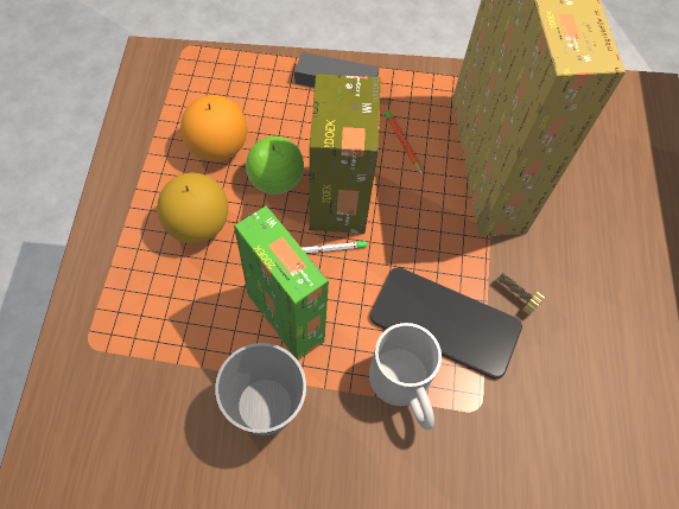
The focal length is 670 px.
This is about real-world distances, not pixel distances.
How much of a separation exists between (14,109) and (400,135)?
1.376 m

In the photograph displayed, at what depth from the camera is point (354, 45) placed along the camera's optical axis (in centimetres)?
195.0

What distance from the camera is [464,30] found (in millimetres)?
1991

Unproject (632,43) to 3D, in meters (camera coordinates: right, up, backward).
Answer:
(0.841, 0.611, -1.989)

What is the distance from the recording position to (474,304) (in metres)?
0.771

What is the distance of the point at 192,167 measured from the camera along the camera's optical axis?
0.847 meters

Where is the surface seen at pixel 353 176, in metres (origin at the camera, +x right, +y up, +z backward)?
(0.014, 0.082, -0.702)

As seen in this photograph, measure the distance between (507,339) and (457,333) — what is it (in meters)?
0.054

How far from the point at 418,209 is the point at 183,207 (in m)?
0.288

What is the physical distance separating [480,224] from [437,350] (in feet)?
0.666

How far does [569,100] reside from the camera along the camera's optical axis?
0.597m

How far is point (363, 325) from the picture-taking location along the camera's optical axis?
0.762 metres

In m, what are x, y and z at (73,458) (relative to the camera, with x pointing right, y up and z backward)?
(-0.277, -0.212, -0.681)

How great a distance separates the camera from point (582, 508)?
0.686 metres

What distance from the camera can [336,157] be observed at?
67.3 cm

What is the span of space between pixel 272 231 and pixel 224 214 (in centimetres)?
16.3

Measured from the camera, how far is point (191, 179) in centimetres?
75.1

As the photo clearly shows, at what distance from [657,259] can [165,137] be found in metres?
0.625
